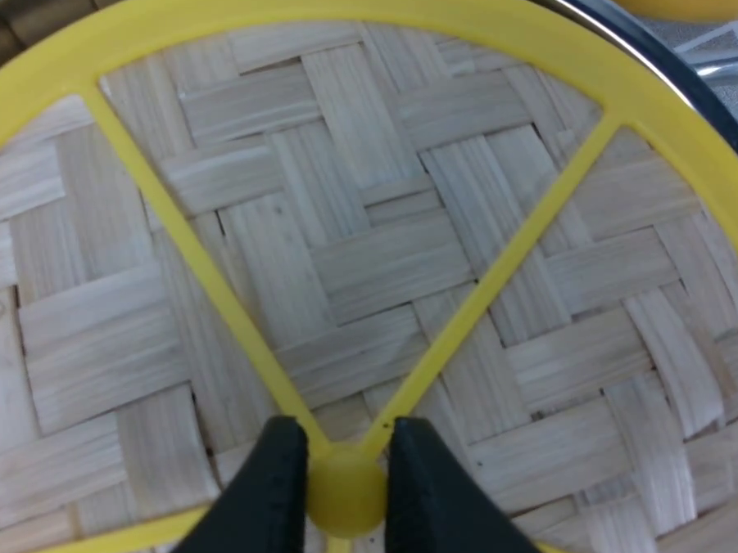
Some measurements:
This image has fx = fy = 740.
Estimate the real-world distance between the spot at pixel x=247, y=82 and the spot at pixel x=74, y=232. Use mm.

Around 45 mm.

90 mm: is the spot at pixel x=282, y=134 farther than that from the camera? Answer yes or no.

Yes.

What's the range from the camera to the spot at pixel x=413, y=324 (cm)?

The spot at pixel x=413, y=324 sits about 13.6 cm away.

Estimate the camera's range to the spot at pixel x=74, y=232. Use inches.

Estimated at 5.2 in.

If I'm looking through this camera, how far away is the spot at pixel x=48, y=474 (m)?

Close to 0.122 m.

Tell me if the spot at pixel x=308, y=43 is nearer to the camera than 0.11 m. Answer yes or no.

No.

